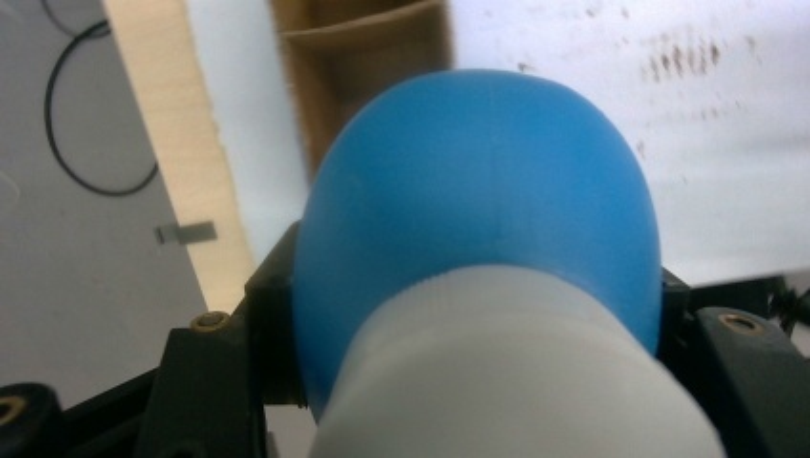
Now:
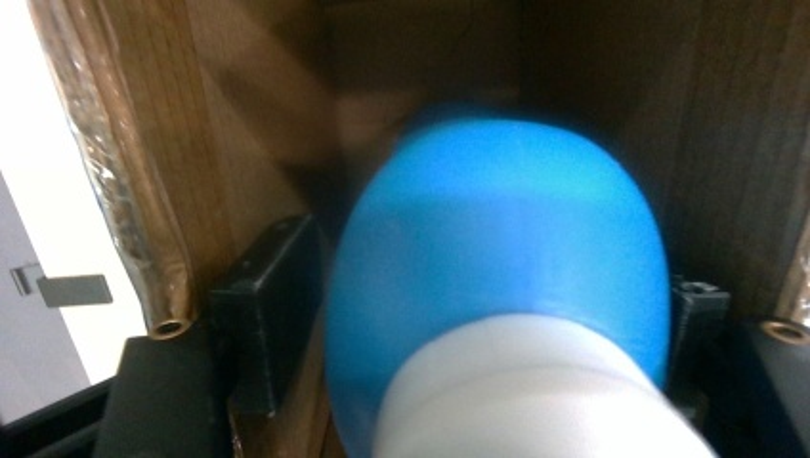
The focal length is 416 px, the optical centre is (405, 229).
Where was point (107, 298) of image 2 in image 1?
[215, 237]
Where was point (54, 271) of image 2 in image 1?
[184, 222]
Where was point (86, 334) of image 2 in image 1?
[201, 262]
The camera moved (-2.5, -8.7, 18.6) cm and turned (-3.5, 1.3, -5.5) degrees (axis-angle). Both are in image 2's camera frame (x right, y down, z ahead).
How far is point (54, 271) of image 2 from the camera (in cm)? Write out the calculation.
Same point in image 1: (184, 222)
Lens distortion: small
Corrected for the turn = (184, 222) rotated by (3.5, -1.3, 5.5) degrees = (174, 174)
Disparity in x = 174 − 54 = 120 px
Pixels from centre = 174 − 405 = -231 px
Depth = (focal length × move right − pixels from centre × move ahead) ÷ disparity = (416 × (-2.5) − (-231) × 18.6) ÷ 120 = (-1040 − (-4296.6)) ÷ 120 = 3256.6 ÷ 120 = 27.1 cm
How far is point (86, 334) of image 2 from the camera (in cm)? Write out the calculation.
Same point in image 1: (201, 262)
Lens distortion: small
Corrected for the turn = (201, 262) rotated by (3.5, -1.3, 5.5) degrees = (188, 216)
Disparity in y = 216 − 334 = -118 px
Pixels from centre = 216 − 229 = -13 px
Depth = (focal length × move down − pixels from centre × move ahead) ÷ disparity = (416 × (-8.7) − (-13) × 18.6) ÷ (-118) = (-3619.2 − (-241.8)) ÷ (-118) = -3377.4 ÷ (-118) = 28.6 cm
